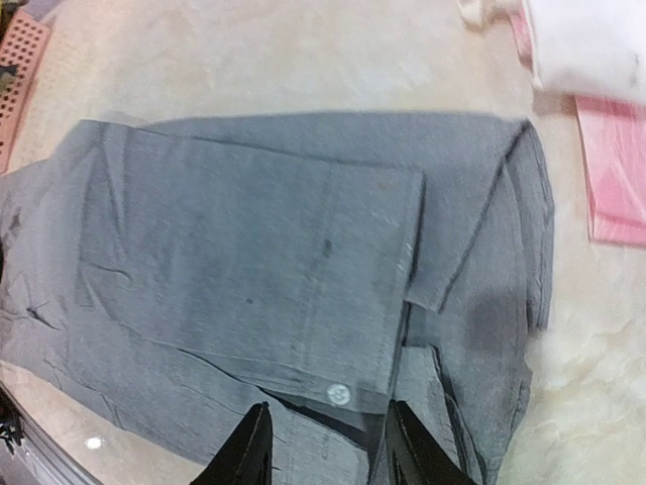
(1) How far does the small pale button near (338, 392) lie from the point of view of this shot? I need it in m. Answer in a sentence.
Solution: The small pale button near (338, 392) sits 0.169 meters from the camera.
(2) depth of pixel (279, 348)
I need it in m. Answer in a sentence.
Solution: The camera's distance to pixel (279, 348) comes out to 0.180 meters.
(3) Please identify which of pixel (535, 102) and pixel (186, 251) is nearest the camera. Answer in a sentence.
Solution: Comparing pixel (535, 102) with pixel (186, 251), the nearer to the camera is pixel (535, 102).
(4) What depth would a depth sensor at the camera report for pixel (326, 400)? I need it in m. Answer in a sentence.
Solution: The depth of pixel (326, 400) is 0.172 meters.
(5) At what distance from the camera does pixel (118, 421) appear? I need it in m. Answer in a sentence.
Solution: Pixel (118, 421) has a depth from the camera of 0.232 meters.
